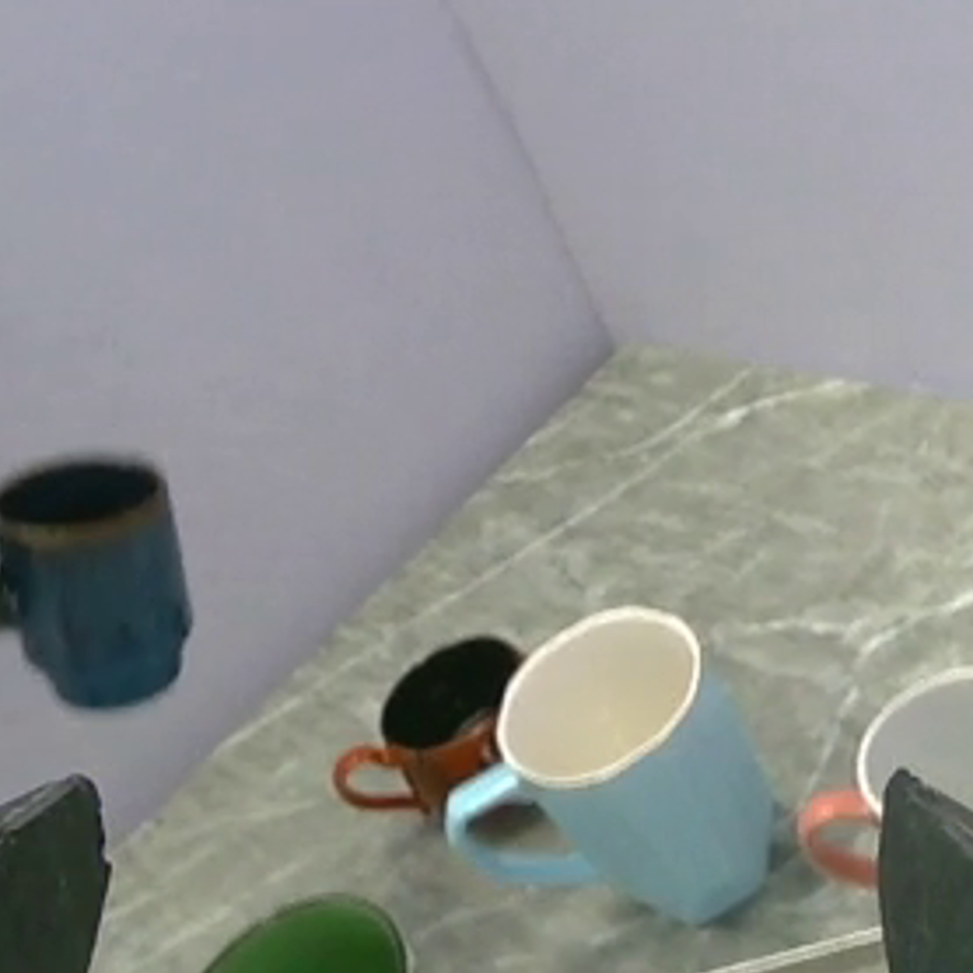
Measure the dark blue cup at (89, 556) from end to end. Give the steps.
True size ≈ 9.3 cm
Opposite edges: (70, 459), (119, 706)
Size in the image = √((119 − 70)² + (706 − 459)²) = 252 px
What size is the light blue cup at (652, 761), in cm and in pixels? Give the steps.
True size ≈ 10.8 cm
Opposite edges: (498, 727), (771, 788)
Size in the image = √((771 − 498)² + (788 − 727)²) = 280 px
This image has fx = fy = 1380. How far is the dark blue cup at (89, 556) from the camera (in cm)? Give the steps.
Distance = focal length × true size ÷ size in the image = 1380 × 9.3 ÷ 252 = 50.9 cm
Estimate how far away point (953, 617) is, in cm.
60.4
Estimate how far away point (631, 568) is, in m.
0.733
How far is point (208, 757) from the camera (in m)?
0.802
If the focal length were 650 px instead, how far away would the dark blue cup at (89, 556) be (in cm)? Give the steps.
Distance = focal length × true size ÷ size in the image = 650 × 9.3 ÷ 252 = 24.0 cm
